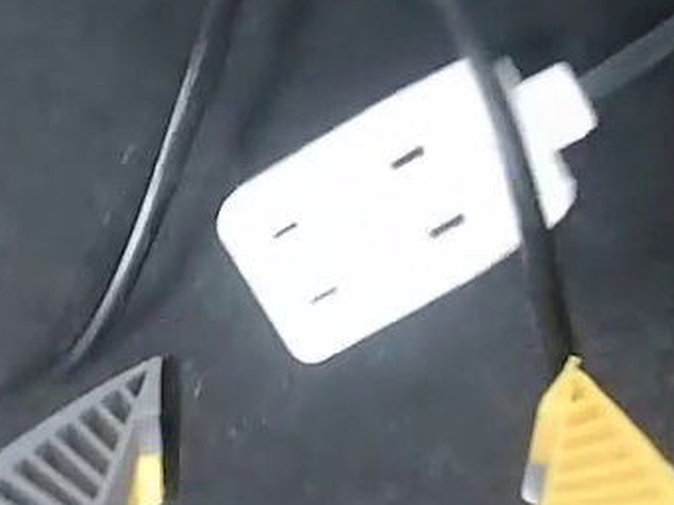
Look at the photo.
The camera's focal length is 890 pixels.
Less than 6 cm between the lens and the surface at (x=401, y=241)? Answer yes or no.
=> No
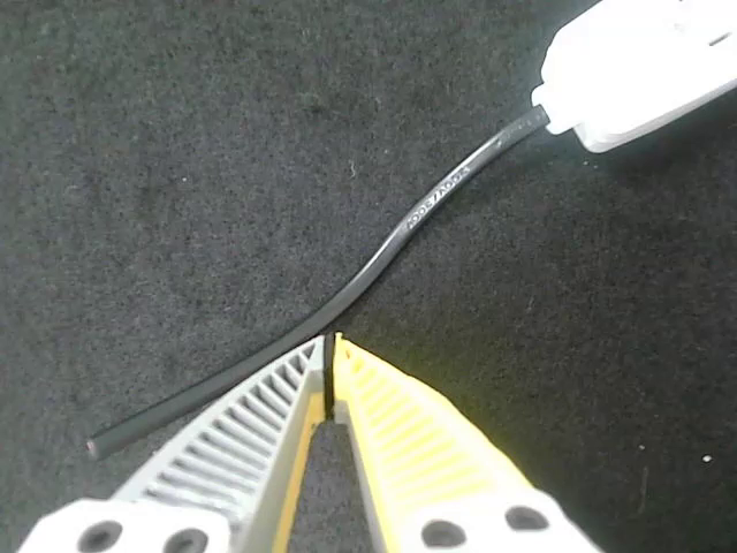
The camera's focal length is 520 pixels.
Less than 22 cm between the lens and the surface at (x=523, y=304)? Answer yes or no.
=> Yes
